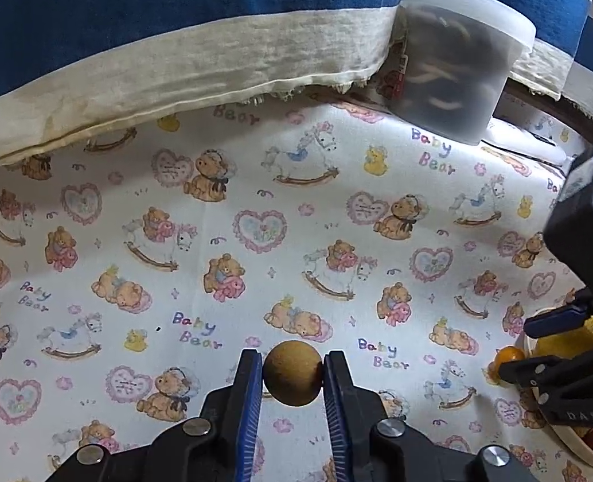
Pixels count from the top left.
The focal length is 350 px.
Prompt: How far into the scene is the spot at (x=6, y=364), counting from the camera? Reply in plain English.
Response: Maybe 0.156 m.

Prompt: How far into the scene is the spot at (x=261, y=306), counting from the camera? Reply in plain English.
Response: Maybe 0.249 m.

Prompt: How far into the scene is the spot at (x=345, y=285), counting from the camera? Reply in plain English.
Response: Maybe 0.260 m.

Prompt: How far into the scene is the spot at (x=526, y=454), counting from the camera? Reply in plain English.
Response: Maybe 0.173 m.

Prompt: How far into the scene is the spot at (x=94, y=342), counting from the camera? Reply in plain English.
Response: Maybe 0.193 m.

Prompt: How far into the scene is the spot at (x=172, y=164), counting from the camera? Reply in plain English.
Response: Maybe 0.214 m.

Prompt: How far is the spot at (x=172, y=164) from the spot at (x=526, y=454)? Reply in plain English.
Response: Around 0.313 m, point to point.

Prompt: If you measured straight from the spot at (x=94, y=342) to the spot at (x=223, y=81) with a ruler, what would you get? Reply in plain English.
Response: The distance is about 0.175 m.

